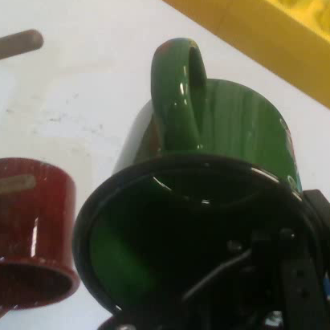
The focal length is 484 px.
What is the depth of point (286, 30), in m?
0.964
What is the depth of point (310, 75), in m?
1.010
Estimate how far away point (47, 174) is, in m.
0.372
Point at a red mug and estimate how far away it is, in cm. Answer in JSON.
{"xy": [13, 225], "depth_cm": 33.7}
